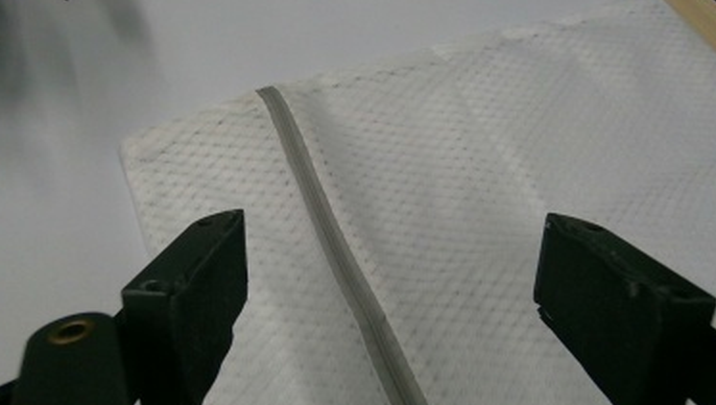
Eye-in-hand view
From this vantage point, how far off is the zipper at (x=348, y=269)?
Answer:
It's roughly 19.6 cm from the lens.
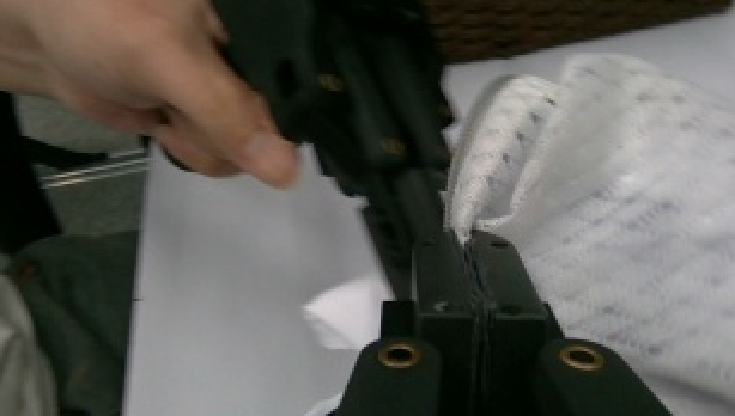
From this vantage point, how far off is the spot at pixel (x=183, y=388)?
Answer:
It's roughly 25.0 cm from the lens.
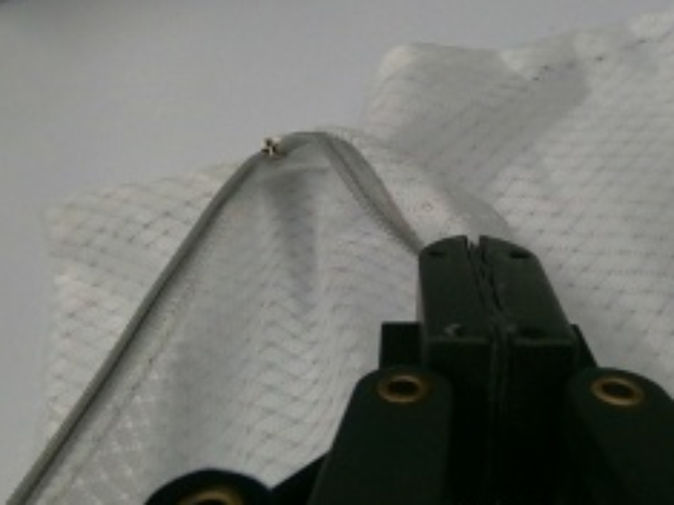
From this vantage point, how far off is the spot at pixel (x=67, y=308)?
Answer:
It's roughly 21.9 cm from the lens.
